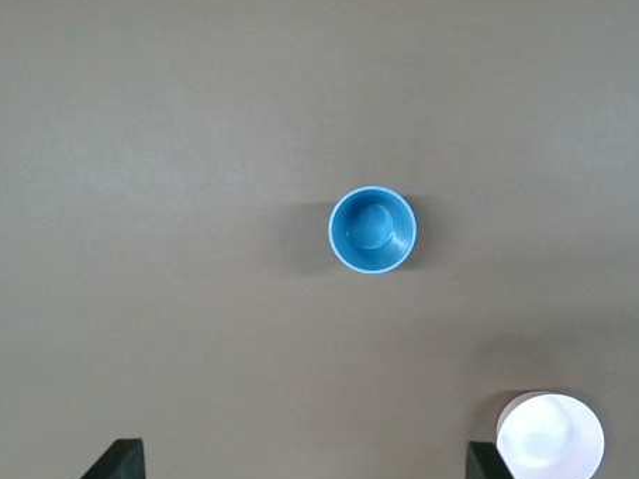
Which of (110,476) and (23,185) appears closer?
(110,476)

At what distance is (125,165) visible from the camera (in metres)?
0.63

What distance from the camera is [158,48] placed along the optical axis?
0.62m

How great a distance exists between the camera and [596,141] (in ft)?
1.96

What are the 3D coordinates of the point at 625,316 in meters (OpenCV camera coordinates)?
(0.353, 0.088, 0.610)

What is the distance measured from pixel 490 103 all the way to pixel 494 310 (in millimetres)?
233

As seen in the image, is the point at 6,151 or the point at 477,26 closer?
the point at 477,26

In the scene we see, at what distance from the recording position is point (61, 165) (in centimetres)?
63.8

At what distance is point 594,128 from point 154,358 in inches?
22.38

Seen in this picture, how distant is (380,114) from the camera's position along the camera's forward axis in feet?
2.00

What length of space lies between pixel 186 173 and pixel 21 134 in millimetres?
194

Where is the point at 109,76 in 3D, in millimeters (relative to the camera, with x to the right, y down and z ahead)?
(-235, -181, 627)

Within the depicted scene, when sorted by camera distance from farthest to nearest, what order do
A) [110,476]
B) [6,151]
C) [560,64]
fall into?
[6,151], [560,64], [110,476]

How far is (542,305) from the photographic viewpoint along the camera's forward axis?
61.5 cm

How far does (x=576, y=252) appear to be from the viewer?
60.8cm

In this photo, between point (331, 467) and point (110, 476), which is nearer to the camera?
point (110, 476)

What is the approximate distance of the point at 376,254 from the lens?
596 millimetres

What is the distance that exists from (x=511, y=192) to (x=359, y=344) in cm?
24.5

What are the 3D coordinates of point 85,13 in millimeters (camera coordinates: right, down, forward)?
(-259, -250, 623)

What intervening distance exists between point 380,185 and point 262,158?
0.14m

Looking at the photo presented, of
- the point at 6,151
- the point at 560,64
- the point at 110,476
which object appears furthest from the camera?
the point at 6,151

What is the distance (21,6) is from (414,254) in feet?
1.70

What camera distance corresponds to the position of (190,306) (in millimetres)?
640
